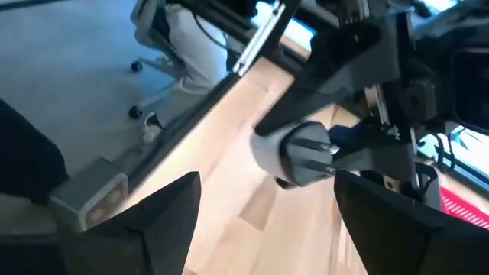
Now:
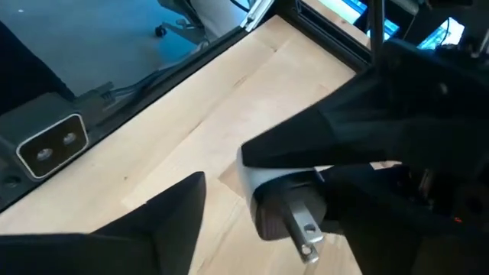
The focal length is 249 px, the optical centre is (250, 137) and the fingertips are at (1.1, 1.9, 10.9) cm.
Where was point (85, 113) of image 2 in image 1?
[125, 170]
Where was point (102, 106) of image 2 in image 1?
[135, 161]
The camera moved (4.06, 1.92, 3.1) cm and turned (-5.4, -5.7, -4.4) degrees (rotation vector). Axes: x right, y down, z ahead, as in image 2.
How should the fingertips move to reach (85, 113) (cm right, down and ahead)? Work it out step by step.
In image 1: (125, 170)
Lens distortion: small
With the camera's turn undone = (125, 170) rotated by (5.4, 5.7, 4.4) degrees = (154, 137)
Parallax in x = 154 - 85 = 69 px
Pixels from centre = 154 - 250 = -96 px
Depth = (focal length · move right - pixels from centre · move ahead) / parallax = (249 · 4.06 - (-96) · 3.1) / 69 = (1010.94 - (-297.6)) / 69 = 1308.54 / 69 = 19.0 cm
Right of the camera = (x - centre x) · depth / focal length = (85 - 250) · 19.0 / 249 = -12.6 cm
Down from the camera = (y - centre y) · depth / focal length = (113 - 137) · 19.0 / 249 = -1.8 cm
From the fingertips = (right, down, depth) - fingertips = (-12.6, -1.8, 19.0) - (1.1, 1.9, 10.9) = (-13.7, -3.7, 8.1) cm
If I closed now, would that point be between the fingertips? no
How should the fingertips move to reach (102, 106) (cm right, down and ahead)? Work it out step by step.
In image 1: (135, 161)
Lens distortion: small
With the camera's turn undone = (135, 161) rotated by (5.4, 5.7, 4.4) degrees = (164, 129)
Parallax in x = 164 - 102 = 62 px
Pixels from centre = 164 - 250 = -86 px
Depth = (focal length · move right - pixels from centre · move ahead) / parallax = (249 · 4.06 - (-86) · 3.1) / 62 = (1010.94 - (-266.6)) / 62 = 1277.54 / 62 = 20.6 cm
Right of the camera ≈ -12.5 cm
Down from the camera ≈ -2.6 cm
From the fingertips = (right, down, depth) - fingertips = (-12.5, -2.6, 20.6) - (1.1, 1.9, 10.9) = (-13.6, -4.5, 9.7) cm
If I closed now, would that point be between the fingertips? no
